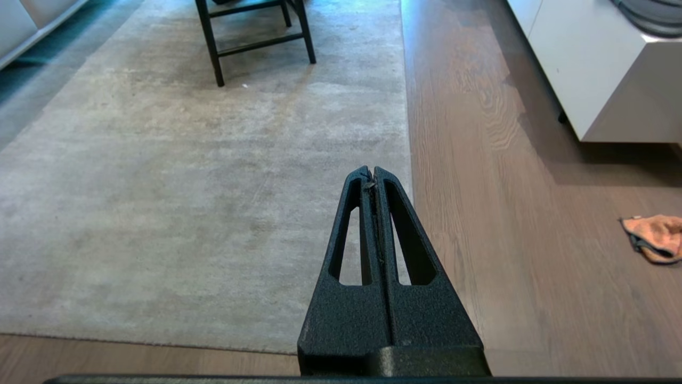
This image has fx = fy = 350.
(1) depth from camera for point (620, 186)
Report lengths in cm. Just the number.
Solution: 102.5
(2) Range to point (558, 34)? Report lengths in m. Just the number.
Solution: 1.119
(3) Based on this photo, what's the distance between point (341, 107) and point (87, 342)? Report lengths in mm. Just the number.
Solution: 1040
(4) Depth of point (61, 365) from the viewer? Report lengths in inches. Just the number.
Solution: 31.5
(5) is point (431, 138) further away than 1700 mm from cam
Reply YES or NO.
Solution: NO.
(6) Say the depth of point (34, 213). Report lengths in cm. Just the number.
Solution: 105.7
